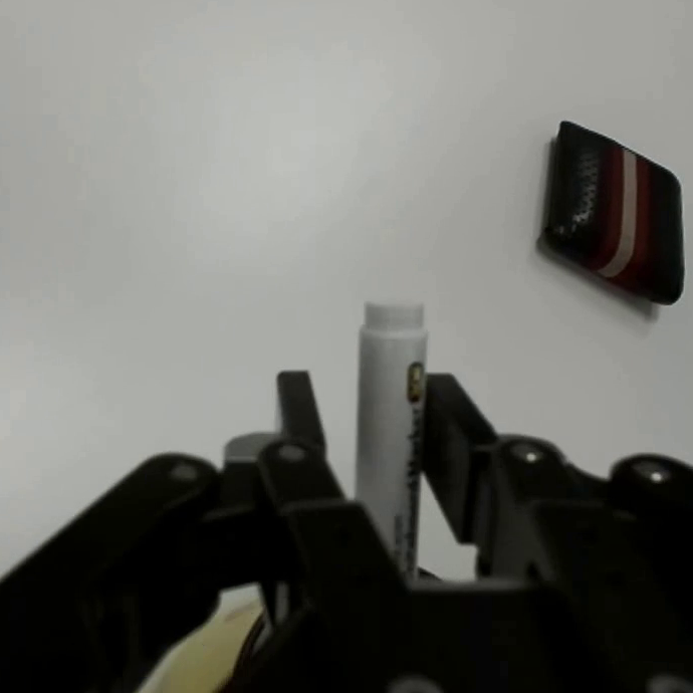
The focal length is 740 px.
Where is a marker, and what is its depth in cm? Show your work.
Position in the image: (393, 334)
Edges: (356, 439), (421, 441)
Apparent size = √((421 - 356)² + (441 - 439)²) = 65 px
Actual size ≈ 1.5 cm
Depth = focal length × actual size / apparent size = 740 × 1.5 / 65 = 17.1 cm
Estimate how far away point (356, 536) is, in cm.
9.7
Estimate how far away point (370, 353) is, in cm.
16.6
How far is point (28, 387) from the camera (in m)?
0.286
